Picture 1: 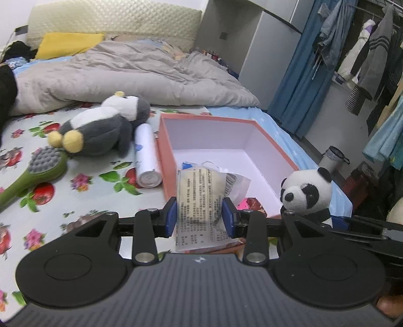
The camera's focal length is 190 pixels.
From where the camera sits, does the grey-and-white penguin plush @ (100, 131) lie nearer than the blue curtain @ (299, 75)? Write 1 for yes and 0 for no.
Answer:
1
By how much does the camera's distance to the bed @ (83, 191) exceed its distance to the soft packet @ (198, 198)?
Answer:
Roughly 22.0 cm.
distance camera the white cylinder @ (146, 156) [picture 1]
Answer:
Roughly 43.6 cm.
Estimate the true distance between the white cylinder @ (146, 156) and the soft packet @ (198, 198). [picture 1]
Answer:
Roughly 31.6 cm.
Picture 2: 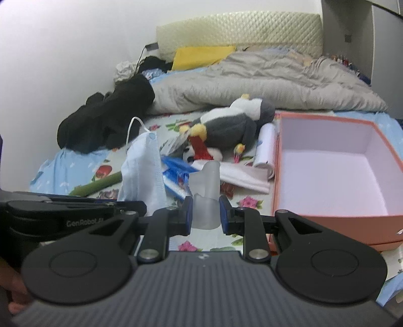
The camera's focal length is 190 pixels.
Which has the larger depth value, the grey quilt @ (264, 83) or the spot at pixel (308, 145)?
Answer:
The grey quilt @ (264, 83).
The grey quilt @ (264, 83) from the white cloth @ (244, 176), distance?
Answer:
Roughly 49.2 cm.
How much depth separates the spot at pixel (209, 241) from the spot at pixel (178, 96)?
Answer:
Roughly 49.0 cm.
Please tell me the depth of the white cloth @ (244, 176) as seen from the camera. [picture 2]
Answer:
Roughly 44.5 cm.
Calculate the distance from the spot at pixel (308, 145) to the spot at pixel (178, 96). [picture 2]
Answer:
Roughly 59.9 cm.
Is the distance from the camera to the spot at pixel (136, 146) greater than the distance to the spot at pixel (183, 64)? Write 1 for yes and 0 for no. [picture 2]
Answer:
0
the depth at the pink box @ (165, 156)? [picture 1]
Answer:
Roughly 40.8 cm.
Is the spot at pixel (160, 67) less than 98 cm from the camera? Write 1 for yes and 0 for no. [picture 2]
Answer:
0
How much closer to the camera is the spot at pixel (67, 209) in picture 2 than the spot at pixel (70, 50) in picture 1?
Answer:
100.1 cm.
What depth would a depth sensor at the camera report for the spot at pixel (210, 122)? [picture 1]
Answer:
Roughly 54.7 cm.
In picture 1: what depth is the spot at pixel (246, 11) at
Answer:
Roughly 156.8 cm.
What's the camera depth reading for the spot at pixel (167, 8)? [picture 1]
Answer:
Roughly 143.2 cm.
